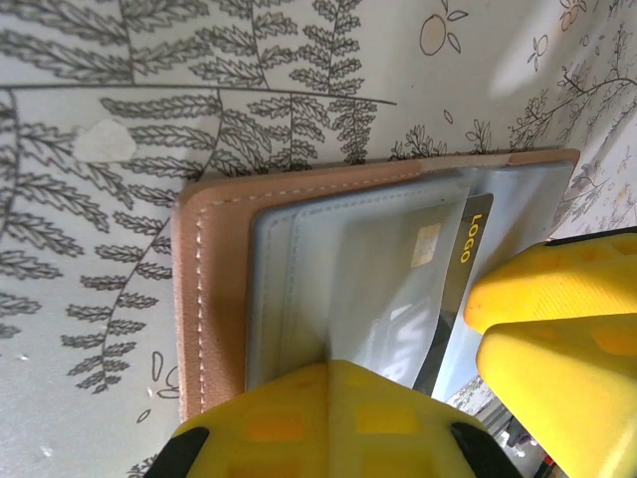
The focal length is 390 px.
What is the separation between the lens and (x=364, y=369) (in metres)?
0.08

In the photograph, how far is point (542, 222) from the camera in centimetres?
15.6

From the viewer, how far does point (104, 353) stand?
0.210ft

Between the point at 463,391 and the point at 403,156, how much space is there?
0.542 ft

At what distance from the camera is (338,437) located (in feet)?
0.20

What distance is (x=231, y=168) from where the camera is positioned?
65mm

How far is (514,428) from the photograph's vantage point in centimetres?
35.0

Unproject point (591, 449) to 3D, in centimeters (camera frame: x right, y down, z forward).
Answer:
(5.8, 4.5, 8.3)

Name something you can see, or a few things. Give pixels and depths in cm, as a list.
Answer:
- holder (214, 299): 6.8 cm
- credit card (476, 239): 11.9 cm

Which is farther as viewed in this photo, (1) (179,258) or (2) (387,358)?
(2) (387,358)

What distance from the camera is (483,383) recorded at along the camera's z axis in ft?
0.76

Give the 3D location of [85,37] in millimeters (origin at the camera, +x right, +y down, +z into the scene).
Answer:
(-28, -24, 45)

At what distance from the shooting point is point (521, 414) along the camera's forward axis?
0.10 m

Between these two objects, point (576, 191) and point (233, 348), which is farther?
point (576, 191)

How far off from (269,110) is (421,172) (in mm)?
45

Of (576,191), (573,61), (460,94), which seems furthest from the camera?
(576,191)

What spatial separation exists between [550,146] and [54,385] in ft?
0.55

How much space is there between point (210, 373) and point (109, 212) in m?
0.04
